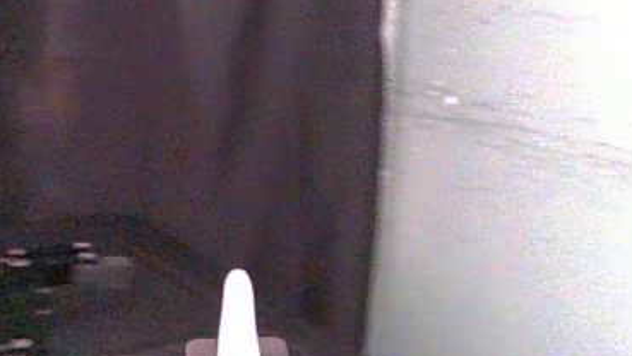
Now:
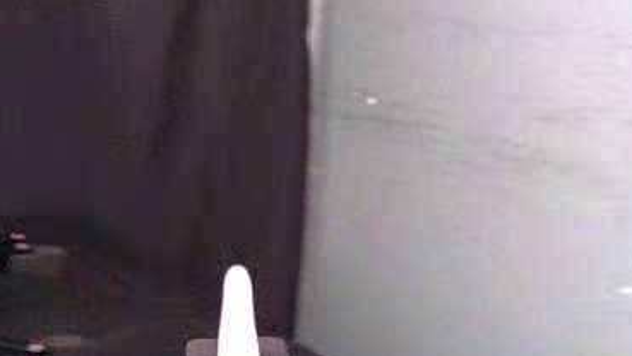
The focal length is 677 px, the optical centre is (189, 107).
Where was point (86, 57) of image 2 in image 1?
[150, 54]
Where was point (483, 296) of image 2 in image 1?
[577, 314]
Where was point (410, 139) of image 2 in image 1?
[494, 142]
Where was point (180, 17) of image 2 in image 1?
[247, 13]
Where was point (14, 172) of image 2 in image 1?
[77, 171]
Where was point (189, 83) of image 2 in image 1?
[256, 81]
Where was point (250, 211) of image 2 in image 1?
[320, 215]
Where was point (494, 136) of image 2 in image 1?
[590, 139]
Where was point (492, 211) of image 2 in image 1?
[588, 221]
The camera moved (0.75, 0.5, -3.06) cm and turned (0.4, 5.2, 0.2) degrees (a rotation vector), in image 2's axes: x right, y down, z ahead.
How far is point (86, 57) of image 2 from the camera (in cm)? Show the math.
In image 1: (150, 54)
Lens distortion: small
With the camera's turn undone = (150, 54) rotated by (-0.4, -5.2, -0.2) degrees = (88, 59)
Shift in x = 88 - 86 = 2 px, too small to triangulate
Estimated depth: about 88.9 cm
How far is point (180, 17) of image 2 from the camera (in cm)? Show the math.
In image 1: (247, 13)
Lens distortion: small
With the camera's turn undone = (247, 13) rotated by (-0.4, -5.2, -0.2) degrees = (185, 18)
Shift in x = 185 - 180 = 5 px, too small to triangulate
Estimated depth: about 90.7 cm
